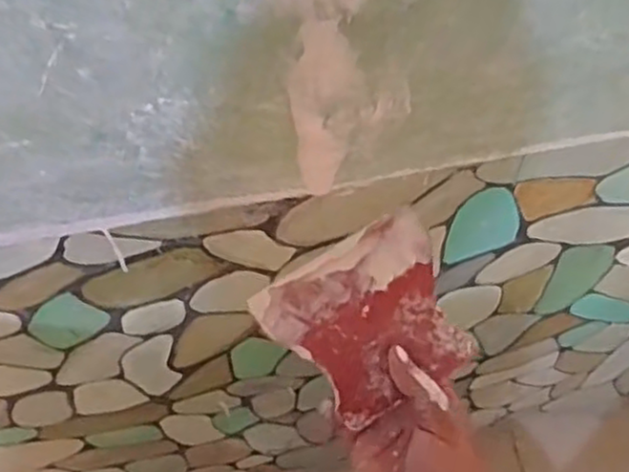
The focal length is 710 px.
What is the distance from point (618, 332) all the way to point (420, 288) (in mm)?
882

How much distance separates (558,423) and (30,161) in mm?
1301

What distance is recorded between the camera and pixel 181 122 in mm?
536

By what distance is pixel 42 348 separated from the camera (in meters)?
0.79

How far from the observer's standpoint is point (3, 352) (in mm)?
782

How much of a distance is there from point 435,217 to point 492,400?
2.500 ft

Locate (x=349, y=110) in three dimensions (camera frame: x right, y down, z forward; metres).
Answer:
(0.028, -0.099, 0.560)

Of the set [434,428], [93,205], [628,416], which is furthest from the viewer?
[628,416]

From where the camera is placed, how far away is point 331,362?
1.512ft

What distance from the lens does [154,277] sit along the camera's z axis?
2.362ft

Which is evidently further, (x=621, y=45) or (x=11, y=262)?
(x=11, y=262)

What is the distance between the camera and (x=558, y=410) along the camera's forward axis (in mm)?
1516

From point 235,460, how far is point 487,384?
0.48 m

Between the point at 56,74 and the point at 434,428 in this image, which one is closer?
the point at 434,428

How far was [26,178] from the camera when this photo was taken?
1.794ft

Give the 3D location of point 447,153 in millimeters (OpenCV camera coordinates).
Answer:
(119, -74, 643)

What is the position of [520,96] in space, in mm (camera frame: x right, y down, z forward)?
(172, -117, 598)

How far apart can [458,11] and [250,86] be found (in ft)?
0.51

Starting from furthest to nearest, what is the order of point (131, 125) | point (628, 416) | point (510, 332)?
point (628, 416) → point (510, 332) → point (131, 125)

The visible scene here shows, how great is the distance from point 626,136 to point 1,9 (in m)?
0.55

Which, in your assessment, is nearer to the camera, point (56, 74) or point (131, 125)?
point (56, 74)

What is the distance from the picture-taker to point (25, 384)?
2.790ft

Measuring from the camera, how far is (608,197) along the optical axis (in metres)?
0.79
